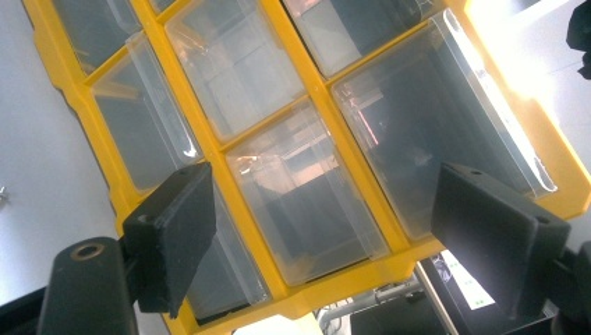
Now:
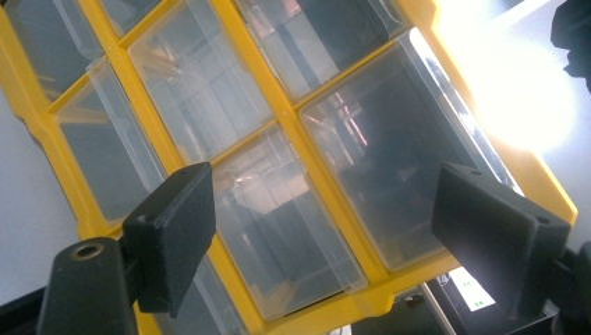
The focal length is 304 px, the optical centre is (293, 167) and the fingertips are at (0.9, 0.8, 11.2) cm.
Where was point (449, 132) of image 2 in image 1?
[480, 113]
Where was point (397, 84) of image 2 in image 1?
[429, 63]
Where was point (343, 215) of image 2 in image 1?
[371, 190]
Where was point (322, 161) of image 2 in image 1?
[352, 136]
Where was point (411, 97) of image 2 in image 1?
[442, 76]
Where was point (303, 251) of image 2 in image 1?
[329, 224]
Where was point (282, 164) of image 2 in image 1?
[314, 137]
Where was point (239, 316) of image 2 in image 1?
[264, 281]
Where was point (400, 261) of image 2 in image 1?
[422, 231]
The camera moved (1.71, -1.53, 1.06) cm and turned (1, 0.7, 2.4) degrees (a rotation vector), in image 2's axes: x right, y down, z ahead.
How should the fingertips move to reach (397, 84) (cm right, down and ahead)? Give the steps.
In image 1: (429, 63)
Lens distortion: small
With the camera's turn undone = (429, 63) rotated by (-1, -0.7, -2.4) degrees = (419, 64)
Shift in x = 419 - 397 = 22 px
Pixels from centre = 419 - 293 = 126 px
Depth = (focal length * move right - pixels from centre * move ahead) / shift = (304 * 1.71 - 126 * 1.06) / 22 = (519.84 - 133.56) / 22 = 386.28 / 22 = 17.6 cm
Right of the camera = (x - centre x) * depth / focal length = (397 - 293) * 17.6 / 304 = 6.0 cm
Down from the camera = (y - centre y) * depth / focal length = (84 - 167) * 17.6 / 304 = -4.8 cm
From the fingertips = (right, down, depth) - fingertips = (6.0, -4.8, 17.6) - (0.9, 0.8, 11.2) = (5.1, -5.6, 6.4) cm
Between the fingers? no
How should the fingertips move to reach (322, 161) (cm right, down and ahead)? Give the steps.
In image 1: (352, 136)
Lens distortion: small
With the camera's turn undone = (352, 136) rotated by (-1, -0.7, -2.4) degrees = (347, 139)
Shift in x = 347 - 322 = 25 px
Pixels from centre = 347 - 293 = 54 px
Depth = (focal length * move right - pixels from centre * move ahead) / shift = (304 * 1.71 - 54 * 1.06) / 25 = (519.84 - 57.24) / 25 = 462.6 / 25 = 18.5 cm
Right of the camera = (x - centre x) * depth / focal length = (322 - 293) * 18.5 / 304 = 1.8 cm
Down from the camera = (y - centre y) * depth / focal length = (161 - 167) * 18.5 / 304 = -0.4 cm
From the fingertips = (right, down, depth) - fingertips = (1.8, -0.4, 18.5) - (0.9, 0.8, 11.2) = (0.9, -1.2, 7.3) cm
Between the fingers? no
